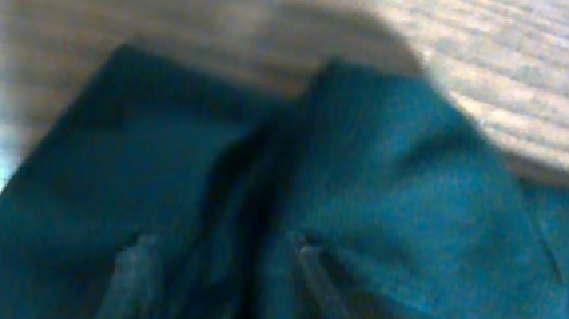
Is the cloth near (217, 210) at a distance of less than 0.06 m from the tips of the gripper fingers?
yep
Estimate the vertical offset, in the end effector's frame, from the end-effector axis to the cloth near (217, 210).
down: 0.024 m
